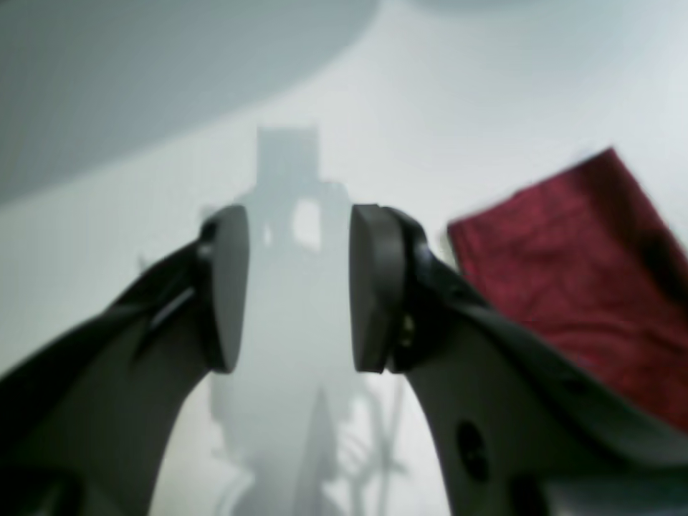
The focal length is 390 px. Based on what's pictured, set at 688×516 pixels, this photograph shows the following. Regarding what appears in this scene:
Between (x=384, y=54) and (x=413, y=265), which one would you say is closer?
(x=413, y=265)

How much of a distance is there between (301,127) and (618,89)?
17.2 centimetres

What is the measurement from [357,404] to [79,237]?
207mm

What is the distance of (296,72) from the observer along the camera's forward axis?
243 millimetres

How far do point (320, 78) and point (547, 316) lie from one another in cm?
18.6

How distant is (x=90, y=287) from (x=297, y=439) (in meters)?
0.163

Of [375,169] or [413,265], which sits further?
[375,169]

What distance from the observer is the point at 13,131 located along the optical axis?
0.260m

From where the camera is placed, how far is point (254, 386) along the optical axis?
22.2 cm

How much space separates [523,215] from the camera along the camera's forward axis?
0.701ft

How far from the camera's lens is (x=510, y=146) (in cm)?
22.1

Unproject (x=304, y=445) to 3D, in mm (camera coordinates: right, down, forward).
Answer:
(-23, 105, 215)

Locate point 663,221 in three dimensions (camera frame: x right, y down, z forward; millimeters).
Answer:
(158, -18, 206)

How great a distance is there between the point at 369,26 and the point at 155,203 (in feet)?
0.568

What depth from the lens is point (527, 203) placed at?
0.215 m

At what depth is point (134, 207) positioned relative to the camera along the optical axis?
9.54 inches

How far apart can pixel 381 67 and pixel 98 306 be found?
0.755 feet

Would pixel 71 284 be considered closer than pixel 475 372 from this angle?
No

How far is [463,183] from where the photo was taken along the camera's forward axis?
0.222 m

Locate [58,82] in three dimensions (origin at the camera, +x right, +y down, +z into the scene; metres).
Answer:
(-0.204, -0.126, 0.261)

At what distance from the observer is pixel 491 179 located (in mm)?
220
